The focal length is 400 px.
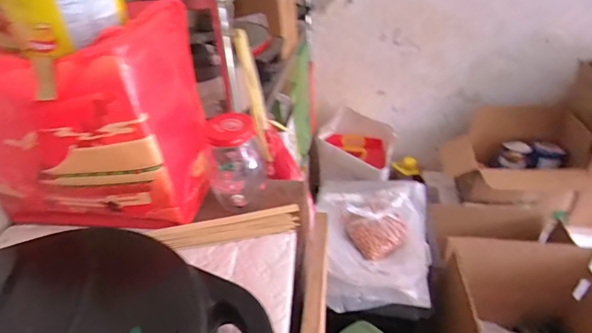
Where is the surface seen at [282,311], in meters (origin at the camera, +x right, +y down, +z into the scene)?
(-0.018, 0.187, 0.514)

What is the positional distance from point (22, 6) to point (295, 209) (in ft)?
1.565

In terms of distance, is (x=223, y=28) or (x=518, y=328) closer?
(x=223, y=28)

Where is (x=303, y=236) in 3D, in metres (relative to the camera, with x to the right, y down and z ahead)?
(0.012, 0.117, 0.674)

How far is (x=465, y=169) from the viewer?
1.609m

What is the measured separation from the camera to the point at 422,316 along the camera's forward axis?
0.997m

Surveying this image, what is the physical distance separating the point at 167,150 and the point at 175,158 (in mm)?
19

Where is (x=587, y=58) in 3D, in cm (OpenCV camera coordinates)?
(99.5, -36.9, 146.8)

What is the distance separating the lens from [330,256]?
1.030 metres

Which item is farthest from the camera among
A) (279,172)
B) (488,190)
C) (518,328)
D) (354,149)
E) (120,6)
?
(354,149)

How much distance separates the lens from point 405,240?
3.731 ft

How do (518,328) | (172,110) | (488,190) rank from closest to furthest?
(172,110) → (518,328) → (488,190)

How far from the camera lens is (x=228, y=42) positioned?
0.674 meters

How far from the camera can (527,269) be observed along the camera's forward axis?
115.7 centimetres

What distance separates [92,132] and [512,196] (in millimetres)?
1392

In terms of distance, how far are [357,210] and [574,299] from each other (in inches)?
24.68

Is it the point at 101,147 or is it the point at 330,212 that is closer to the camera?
the point at 101,147

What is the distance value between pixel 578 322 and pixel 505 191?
0.454m

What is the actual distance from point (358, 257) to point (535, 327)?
573 millimetres

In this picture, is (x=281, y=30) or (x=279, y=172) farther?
(x=281, y=30)

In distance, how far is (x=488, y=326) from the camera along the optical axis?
48.82 inches

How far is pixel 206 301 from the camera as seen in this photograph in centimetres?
44.1

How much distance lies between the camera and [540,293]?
119.0cm
